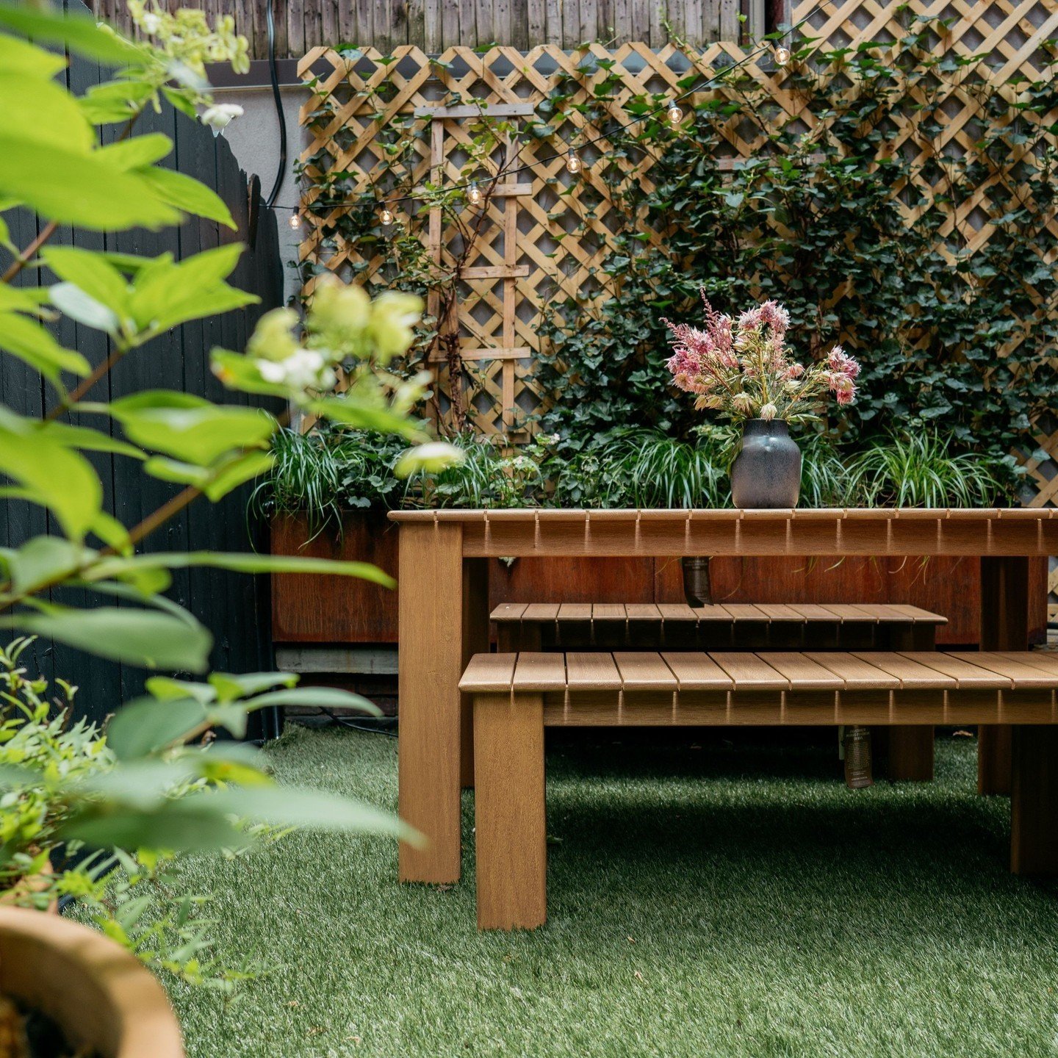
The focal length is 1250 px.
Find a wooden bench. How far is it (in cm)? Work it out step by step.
Pixel: (738, 635)
Endpoints: (497, 606), (932, 648)
Span in the image = √((932 - 497)² + (648 - 606)²) = 437 px
Real span ≈ 116.2 cm
Distance from the camera = focal length · real span / span in the image = 1250 · 116.2 / 437 = 332.4 cm
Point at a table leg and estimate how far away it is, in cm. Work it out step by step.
Pixel: (430, 697)
Endpoints: (430, 523), (430, 882)
Span in the image = 882 - 523 = 359 px
Real span ≈ 75.2 cm
Distance from the camera = focal length · real span / span in the image = 1250 · 75.2 / 359 = 261.8 cm
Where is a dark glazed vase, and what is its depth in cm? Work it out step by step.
Pixel: (766, 466)
Endpoints: (763, 507), (769, 421)
Span in the image = √((769 - 763)² + (507 - 421)²) = 86 px
Real span ≈ 18.8 cm
Distance from the camera = focal length · real span / span in the image = 1250 · 18.8 / 86 = 273.3 cm
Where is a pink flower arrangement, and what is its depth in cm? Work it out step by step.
Pixel: (754, 367)
Endpoints: (672, 346), (854, 391)
Span in the image = √((854 - 672)² + (391 - 346)²) = 187 px
Real span ≈ 42.3 cm
Distance from the camera = focal length · real span / span in the image = 1250 · 42.3 / 187 = 282.8 cm
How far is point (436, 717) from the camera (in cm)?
262.2
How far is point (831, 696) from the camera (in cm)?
241.6
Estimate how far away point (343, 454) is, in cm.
370.3
